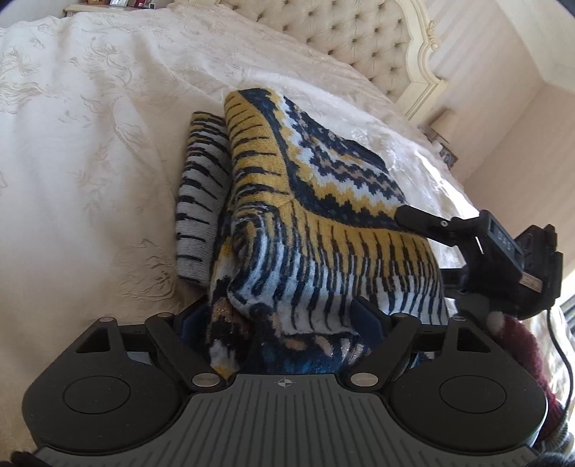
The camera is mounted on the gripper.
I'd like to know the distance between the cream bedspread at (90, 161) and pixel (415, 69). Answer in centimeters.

Roughly 197 cm

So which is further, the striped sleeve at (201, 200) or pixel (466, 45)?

Pixel (466, 45)

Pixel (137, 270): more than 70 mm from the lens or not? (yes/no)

Yes

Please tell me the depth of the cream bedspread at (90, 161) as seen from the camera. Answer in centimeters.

Roughly 12 cm

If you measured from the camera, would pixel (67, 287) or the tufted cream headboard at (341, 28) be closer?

Pixel (67, 287)

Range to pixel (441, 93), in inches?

Roughly 60 in

